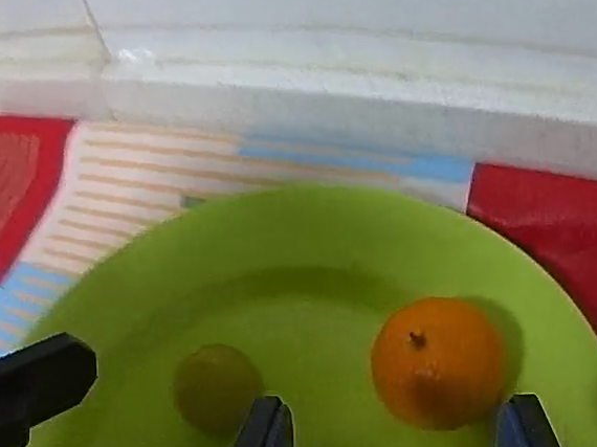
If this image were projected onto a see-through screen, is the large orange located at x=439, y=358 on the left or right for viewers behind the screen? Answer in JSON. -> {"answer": "left"}
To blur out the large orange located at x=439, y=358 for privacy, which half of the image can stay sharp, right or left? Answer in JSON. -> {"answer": "left"}
